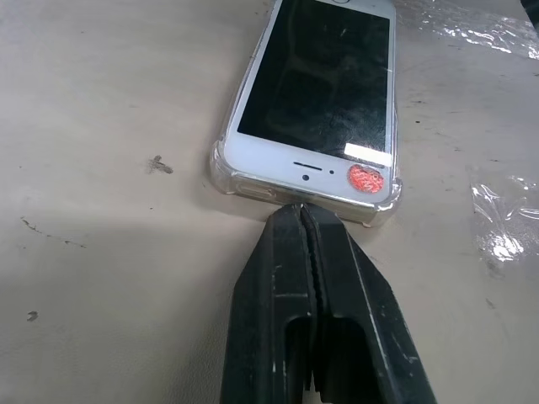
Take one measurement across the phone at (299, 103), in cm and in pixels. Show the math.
Real size ~ 5.9 cm
Edge pixels: (235, 103), (394, 103)
Size in the image = 394 - 235 = 159 px
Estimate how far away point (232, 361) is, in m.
0.056
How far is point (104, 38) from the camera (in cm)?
13.1
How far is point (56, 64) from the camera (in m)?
0.120
